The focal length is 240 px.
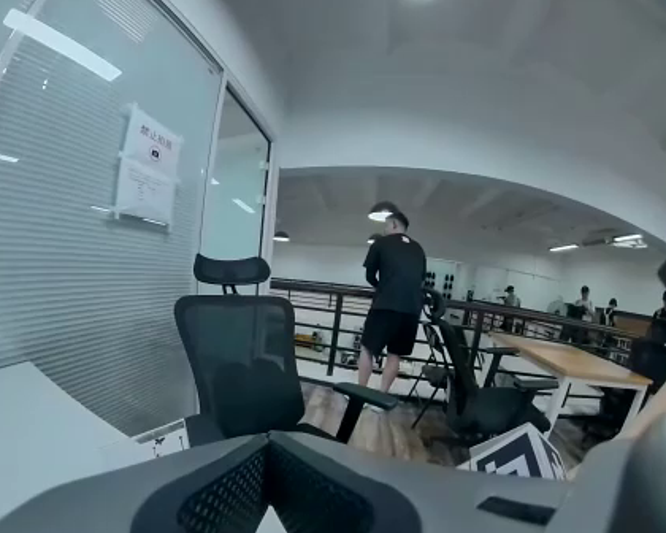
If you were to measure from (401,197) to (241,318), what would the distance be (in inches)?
193.49

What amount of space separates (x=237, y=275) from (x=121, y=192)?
610mm

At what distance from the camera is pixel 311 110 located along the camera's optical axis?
2493 mm

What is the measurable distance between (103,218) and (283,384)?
3.283 ft

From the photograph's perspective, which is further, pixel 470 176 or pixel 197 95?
pixel 470 176

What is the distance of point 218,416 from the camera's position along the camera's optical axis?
65.1cm

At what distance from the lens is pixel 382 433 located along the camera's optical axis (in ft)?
5.179

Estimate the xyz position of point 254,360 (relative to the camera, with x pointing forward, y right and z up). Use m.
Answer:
(0.877, -0.309, -0.381)

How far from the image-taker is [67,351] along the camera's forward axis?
0.464m

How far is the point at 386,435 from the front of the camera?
1.567 metres

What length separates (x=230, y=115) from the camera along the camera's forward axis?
155.4 cm

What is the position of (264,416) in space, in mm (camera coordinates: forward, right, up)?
(791, -251, -587)

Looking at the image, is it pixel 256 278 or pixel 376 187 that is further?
pixel 376 187

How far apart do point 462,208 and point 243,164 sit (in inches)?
202.38

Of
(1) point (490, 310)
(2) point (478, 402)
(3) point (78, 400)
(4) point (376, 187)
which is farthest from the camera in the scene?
(4) point (376, 187)

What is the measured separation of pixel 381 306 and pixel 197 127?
71.30 inches

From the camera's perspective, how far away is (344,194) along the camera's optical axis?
516.5 cm

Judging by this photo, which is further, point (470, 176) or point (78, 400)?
point (470, 176)

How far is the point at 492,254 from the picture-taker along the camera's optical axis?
5.633m

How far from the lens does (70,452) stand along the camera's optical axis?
6.03 inches

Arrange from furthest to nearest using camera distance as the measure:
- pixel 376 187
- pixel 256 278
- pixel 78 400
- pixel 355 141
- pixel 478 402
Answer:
pixel 376 187
pixel 355 141
pixel 478 402
pixel 256 278
pixel 78 400

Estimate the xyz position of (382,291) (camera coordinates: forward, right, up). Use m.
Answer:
(2.046, 0.422, -0.199)

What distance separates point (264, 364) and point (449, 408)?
45.47 inches
